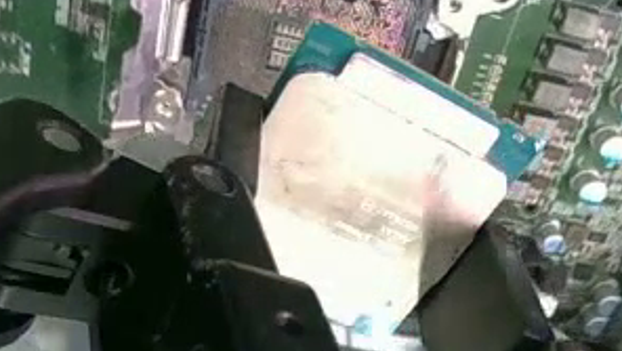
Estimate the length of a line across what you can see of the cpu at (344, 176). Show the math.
Real size ~ 4.5 cm
Edge pixels: (261, 127), (466, 248)
Size in pixels = sqrt((466 - 261)**2 + (248 - 127)**2) = 238 px
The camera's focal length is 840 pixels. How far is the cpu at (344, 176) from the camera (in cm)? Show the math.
Distance from the camera = focal length * real size / size in pixels = 840 * 4.5 / 238 = 15.9 cm
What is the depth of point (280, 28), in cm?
22.5
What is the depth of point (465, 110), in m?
0.14
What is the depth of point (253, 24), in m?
0.22
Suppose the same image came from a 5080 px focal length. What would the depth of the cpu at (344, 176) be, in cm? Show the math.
Distance from the camera = focal length * real size / size in pixels = 5080 * 4.5 / 238 = 96.1 cm
